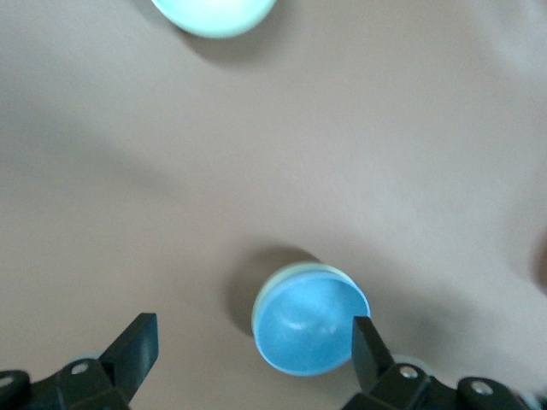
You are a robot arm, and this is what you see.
What lateral offset do the fingertips have to make up to be aligned with the blue bowl @ [306, 305]? Give it in mm.
=> Maybe 48 millimetres right.
How far is it, along the gripper's heading, from the fingertips to the blue bowl @ [306, 305]? Give it in mm.
=> Roughly 247 millimetres ahead of the tips.
